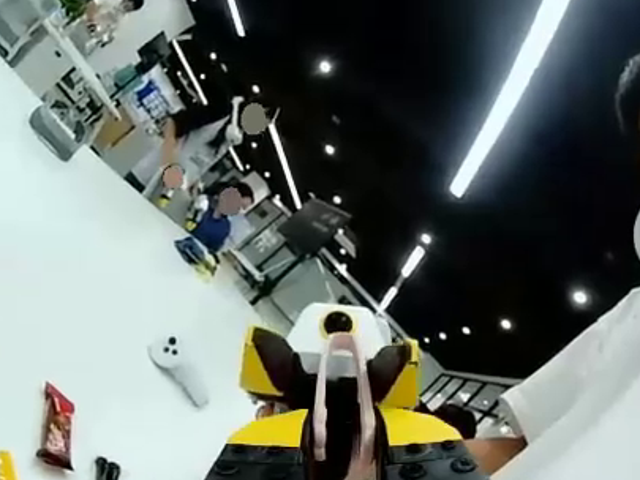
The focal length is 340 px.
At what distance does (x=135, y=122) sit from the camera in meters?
3.873

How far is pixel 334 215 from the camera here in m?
2.051

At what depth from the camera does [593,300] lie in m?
2.357

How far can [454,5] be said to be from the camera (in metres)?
1.694

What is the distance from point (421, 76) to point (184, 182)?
209.6cm

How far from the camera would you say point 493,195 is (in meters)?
2.758

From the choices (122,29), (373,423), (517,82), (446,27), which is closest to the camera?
(373,423)

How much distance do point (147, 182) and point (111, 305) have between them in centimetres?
112.2

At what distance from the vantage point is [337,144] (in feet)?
14.407

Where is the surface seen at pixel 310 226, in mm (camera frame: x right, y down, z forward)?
(-60, -85, 2109)

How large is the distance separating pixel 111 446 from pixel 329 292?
5787 millimetres

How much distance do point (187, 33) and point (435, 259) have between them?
5337mm

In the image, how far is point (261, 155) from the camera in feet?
19.432

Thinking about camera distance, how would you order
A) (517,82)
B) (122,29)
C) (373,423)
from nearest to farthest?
(373,423) < (517,82) < (122,29)

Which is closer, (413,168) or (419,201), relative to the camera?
(413,168)

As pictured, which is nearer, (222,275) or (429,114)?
(222,275)

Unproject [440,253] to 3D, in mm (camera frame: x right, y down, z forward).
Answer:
(1569, 169, 4182)

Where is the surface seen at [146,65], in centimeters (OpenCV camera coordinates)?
(-201.8, -202.3, 310.0)

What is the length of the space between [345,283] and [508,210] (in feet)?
12.153

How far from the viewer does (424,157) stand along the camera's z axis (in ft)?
10.550

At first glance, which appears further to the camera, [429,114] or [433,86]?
[429,114]

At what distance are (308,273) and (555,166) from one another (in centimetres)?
465.3

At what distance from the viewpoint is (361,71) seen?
3.040 m
